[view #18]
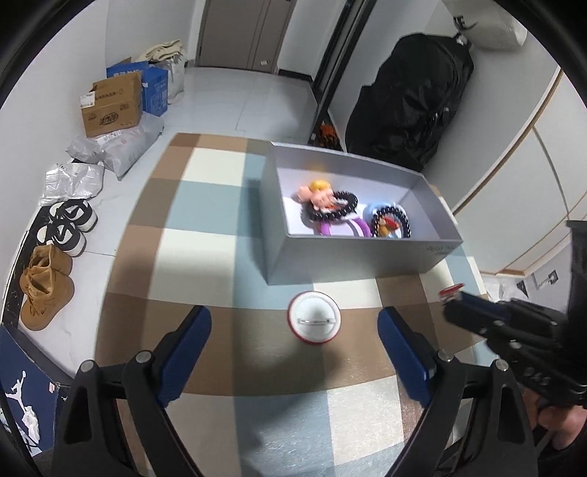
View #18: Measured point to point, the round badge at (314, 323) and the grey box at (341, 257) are 2.1 inches apart.
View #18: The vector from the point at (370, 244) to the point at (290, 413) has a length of 5.0 inches.
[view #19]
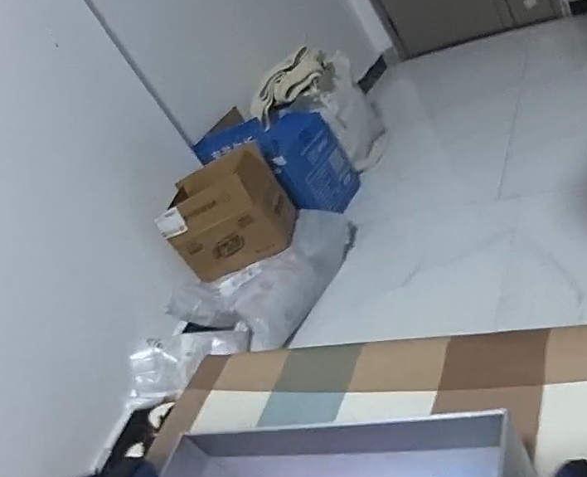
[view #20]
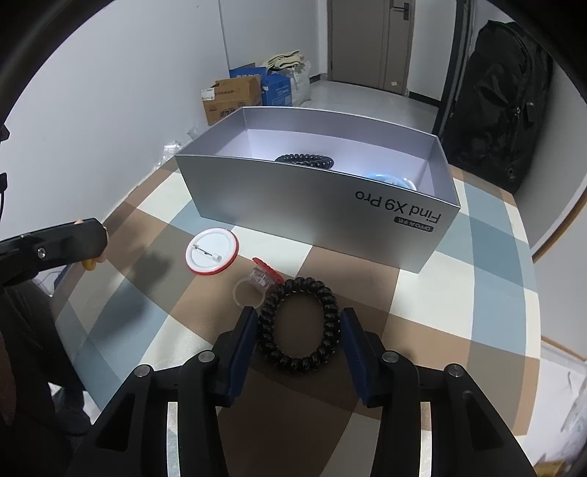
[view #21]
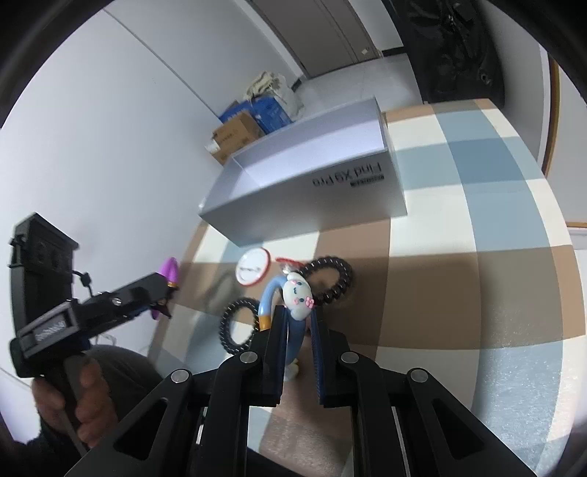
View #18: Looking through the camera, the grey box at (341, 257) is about 6.0 inches away.
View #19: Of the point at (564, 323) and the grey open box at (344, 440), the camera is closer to the grey open box at (344, 440).
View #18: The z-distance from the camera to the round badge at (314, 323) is 6.4 inches.
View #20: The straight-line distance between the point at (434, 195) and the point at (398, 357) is 4.6 inches.
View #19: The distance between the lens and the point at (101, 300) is 45.1 inches.
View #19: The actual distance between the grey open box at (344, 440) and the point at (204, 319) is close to 41.5 inches.
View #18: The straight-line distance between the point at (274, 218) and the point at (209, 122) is 46.0 inches.
